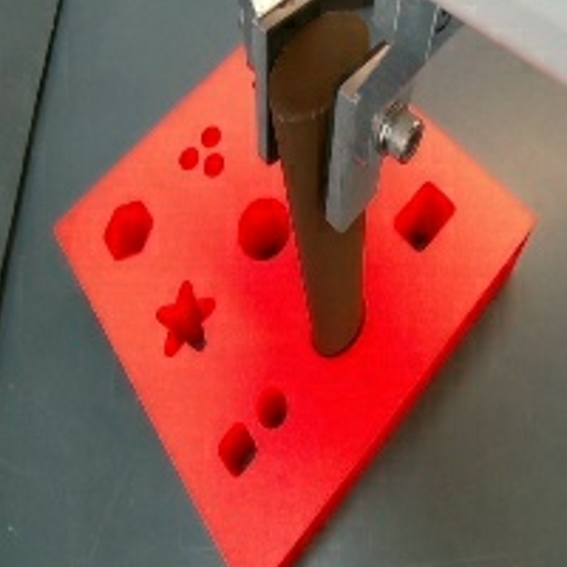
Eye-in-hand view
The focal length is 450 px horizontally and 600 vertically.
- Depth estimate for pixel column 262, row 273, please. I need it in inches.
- Estimated at 10.9 in.
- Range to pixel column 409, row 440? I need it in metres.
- Approximately 0.279 m.
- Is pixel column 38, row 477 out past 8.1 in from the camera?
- Yes.
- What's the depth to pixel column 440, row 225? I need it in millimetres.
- About 295 mm.
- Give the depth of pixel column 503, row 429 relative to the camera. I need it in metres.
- Roughly 0.273 m from the viewpoint.
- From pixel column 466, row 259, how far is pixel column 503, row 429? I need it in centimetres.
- Around 8.4 cm.
